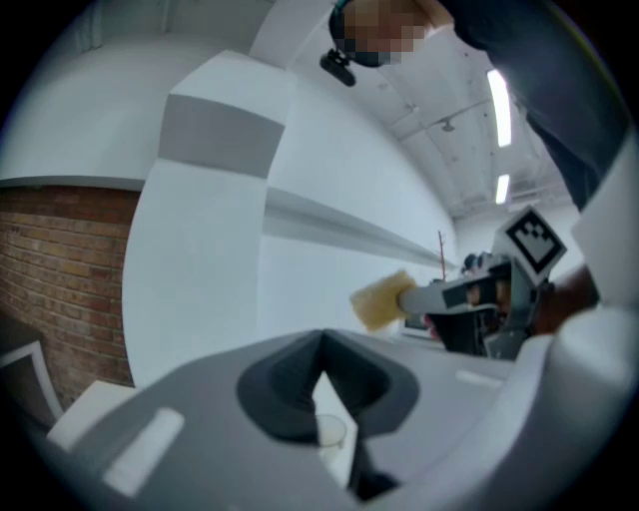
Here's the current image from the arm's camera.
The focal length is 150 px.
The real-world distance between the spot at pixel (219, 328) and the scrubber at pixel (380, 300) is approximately 43.4cm.
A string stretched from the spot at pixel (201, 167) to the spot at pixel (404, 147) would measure 254.2cm.
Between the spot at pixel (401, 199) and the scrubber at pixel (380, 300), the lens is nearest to the scrubber at pixel (380, 300).
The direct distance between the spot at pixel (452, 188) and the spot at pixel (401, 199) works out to 242.3cm.
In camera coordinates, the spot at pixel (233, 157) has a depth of 39.6cm.
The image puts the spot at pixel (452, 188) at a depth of 236.3cm.
